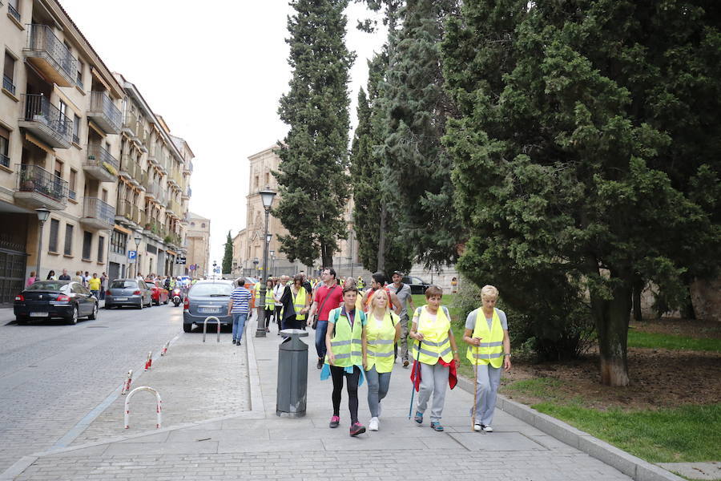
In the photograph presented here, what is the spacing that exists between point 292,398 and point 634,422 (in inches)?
149

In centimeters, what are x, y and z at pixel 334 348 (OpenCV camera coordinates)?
(-28, 115, 650)

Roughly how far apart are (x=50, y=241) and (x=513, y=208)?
87.5 feet

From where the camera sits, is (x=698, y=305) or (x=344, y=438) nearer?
(x=344, y=438)

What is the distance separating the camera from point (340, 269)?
64625 millimetres

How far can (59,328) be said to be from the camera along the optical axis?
727 inches

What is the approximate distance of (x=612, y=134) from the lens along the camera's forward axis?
711 centimetres

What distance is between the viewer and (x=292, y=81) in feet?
129

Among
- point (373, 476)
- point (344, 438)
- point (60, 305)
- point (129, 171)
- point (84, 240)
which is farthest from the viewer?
point (129, 171)

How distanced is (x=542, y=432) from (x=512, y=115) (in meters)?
4.27

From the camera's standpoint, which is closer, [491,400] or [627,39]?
[491,400]

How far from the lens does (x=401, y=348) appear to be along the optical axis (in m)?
12.2

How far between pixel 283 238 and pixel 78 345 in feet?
80.7

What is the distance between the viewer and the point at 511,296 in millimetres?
8695

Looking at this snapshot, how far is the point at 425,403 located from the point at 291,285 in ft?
23.9

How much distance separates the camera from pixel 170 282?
40.2 metres

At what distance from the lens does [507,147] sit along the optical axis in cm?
855

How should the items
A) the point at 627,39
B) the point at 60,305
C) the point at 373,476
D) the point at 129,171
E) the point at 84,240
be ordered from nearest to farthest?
the point at 373,476 → the point at 627,39 → the point at 60,305 → the point at 84,240 → the point at 129,171

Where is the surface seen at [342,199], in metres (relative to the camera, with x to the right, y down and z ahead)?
(-1.18, -2.70, 39.78)

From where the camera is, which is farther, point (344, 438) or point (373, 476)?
point (344, 438)

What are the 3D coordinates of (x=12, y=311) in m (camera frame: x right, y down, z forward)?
(-13.32, 2.71, 23.25)

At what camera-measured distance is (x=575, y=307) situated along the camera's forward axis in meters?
8.86

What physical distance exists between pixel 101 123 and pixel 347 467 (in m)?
33.6
